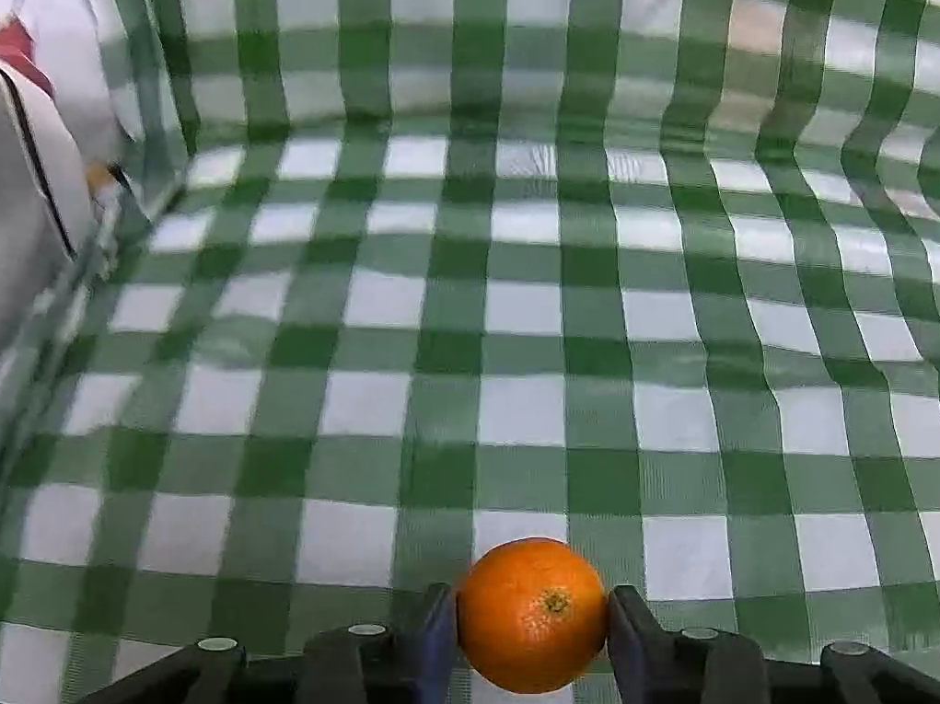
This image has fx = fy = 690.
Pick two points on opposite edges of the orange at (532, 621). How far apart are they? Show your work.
Physical size ~ 3.6 cm
Edges: (532, 538), (532, 694)
Size in pixels = 694 - 538 = 156 px
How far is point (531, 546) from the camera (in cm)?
15.8
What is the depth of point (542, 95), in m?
0.350
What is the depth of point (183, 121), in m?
0.335
